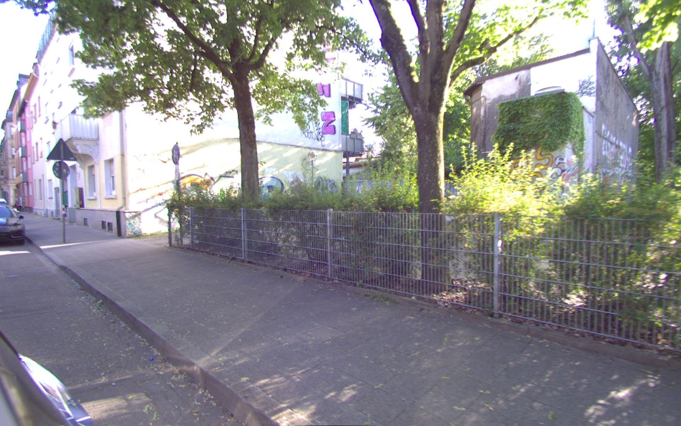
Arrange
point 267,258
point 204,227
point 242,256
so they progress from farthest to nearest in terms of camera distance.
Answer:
point 204,227
point 242,256
point 267,258

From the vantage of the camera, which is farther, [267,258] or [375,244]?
[267,258]

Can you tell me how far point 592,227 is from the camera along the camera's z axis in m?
3.21

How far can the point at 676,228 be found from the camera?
9.30 feet

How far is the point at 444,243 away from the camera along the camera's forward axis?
4728 millimetres

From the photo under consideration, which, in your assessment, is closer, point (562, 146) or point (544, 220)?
point (544, 220)

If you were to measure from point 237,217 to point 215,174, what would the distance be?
22.6ft

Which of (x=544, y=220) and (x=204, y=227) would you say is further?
(x=204, y=227)

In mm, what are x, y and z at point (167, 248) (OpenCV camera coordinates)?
(-5268, 1115, 11100)

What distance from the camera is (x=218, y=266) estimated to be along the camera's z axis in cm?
759

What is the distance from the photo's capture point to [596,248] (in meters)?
3.45

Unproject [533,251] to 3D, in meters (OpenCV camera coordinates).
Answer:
(2.30, 0.45, 4.11)

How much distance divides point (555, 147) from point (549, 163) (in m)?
0.58

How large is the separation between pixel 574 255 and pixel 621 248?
48 cm

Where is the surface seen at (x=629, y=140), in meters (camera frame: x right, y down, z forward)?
(21.17, -4.97, 25.44)

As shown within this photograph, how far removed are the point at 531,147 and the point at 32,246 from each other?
18.3 meters

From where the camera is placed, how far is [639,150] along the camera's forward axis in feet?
98.1

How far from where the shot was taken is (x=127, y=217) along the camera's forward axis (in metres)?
12.6

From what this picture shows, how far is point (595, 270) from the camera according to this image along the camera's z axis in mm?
3417

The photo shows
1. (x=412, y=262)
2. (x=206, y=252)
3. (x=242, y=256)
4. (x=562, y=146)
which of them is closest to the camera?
(x=412, y=262)

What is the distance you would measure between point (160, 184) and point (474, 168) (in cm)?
1239

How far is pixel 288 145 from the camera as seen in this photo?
17867 mm

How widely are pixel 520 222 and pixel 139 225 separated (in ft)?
42.0
